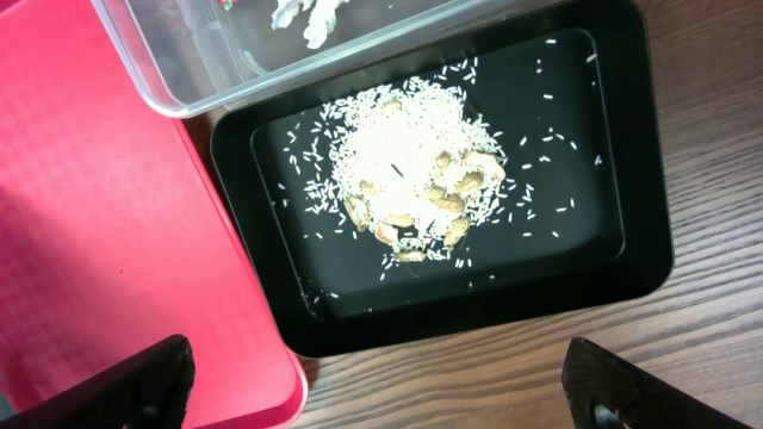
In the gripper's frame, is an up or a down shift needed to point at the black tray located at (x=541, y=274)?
Down
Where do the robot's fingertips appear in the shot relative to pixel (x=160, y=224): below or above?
Below
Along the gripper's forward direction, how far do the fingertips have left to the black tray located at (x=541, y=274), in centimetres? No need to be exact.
Roughly 17 centimetres
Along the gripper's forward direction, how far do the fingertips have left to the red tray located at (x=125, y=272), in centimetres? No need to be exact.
Roughly 21 centimetres
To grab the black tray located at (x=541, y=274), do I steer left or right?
Right
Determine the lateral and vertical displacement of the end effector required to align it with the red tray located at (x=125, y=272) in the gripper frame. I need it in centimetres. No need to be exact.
22 centimetres to the left, 11 centimetres down
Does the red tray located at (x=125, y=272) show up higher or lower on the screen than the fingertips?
Higher
